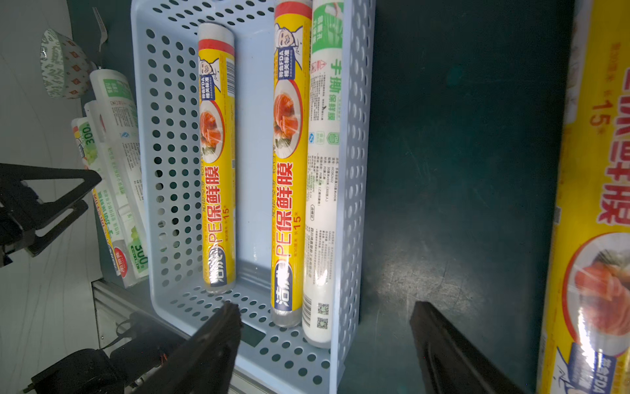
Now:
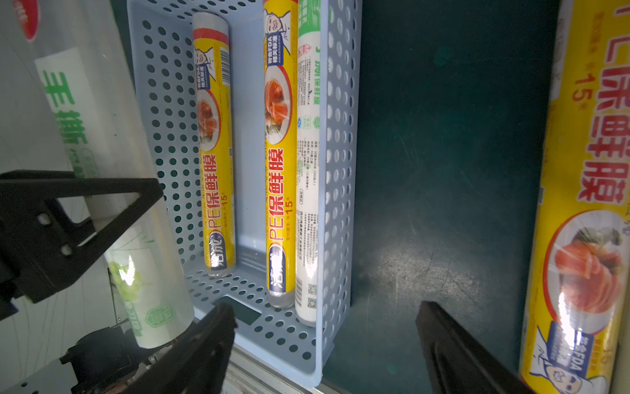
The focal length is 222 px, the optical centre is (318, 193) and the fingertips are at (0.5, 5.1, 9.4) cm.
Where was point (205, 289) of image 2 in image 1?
[204, 308]
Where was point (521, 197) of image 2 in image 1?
[534, 216]
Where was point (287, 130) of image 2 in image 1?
[297, 144]
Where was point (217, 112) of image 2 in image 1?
[221, 123]
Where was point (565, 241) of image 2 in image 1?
[585, 263]
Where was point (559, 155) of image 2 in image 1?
[577, 177]
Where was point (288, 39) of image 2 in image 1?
[300, 54]
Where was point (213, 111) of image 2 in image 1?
[217, 122]
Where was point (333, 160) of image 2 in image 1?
[348, 177]
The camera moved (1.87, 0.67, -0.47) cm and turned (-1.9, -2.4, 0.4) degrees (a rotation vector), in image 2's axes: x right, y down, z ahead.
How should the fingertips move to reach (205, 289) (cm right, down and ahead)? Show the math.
Same point in image 1: (204, 308)
Lens distortion: small
With the camera's turn undone = (204, 308) rotated by (1.9, 2.4, -0.4) degrees = (218, 297)
Shift in x = 218 - 205 = 13 px
Pixels from centre = 218 - 318 = -100 px
Depth = (focal length * move right - pixels from centre * move ahead) / shift = (222 * 1.87 - (-100) * (-0.47)) / 13 = (415.14 - 47) / 13 = 368.14 / 13 = 28.3 cm
Right of the camera: about -14.5 cm
Down from the camera: about 11.5 cm
Offset = (right, down, depth) - fingertips = (-14.5, 11.5, 28.3) - (0.5, 5.1, 9.4) = (-15.0, 6.4, 18.9) cm
Would the fingertips close on that exact spot? no
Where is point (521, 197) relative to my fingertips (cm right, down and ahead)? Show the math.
Same point in image 1: (534, 216)
Lens distortion: small
With the camera's turn undone = (534, 216) rotated by (1.9, 2.4, -0.4) degrees = (552, 208)
Shift in x = 552 - 521 = 31 px
Pixels from centre = 552 - 318 = 234 px
Depth = (focal length * move right - pixels from centre * move ahead) / shift = (222 * 1.87 - 234 * (-0.47)) / 31 = (415.14 - (-109.98)) / 31 = 525.12 / 31 = 16.9 cm
Right of the camera = (x - centre x) * depth / focal length = (521 - 318) * 16.9 / 222 = 15.5 cm
Down from the camera = (y - centre y) * depth / focal length = (197 - 193) * 16.9 / 222 = 0.3 cm
Offset = (right, down, depth) - fingertips = (15.5, 0.3, 16.9) - (0.5, 5.1, 9.4) = (15.0, -4.8, 7.5) cm
Would the fingertips close on that exact spot? no
